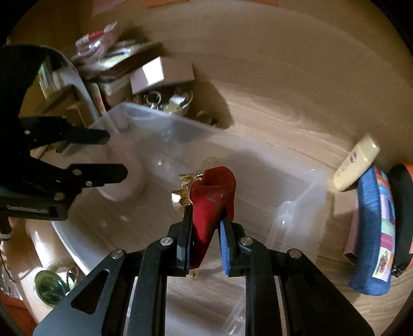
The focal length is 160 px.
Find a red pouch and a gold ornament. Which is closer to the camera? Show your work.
Red pouch: pixel (212, 200), depth ≈ 9.8 cm
Gold ornament: pixel (184, 193), depth ≈ 12.2 cm
Compare the depths: 9.8 < 12.2
Answer: red pouch
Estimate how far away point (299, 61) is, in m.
0.14
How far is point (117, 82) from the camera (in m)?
0.18
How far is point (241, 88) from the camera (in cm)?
20.6
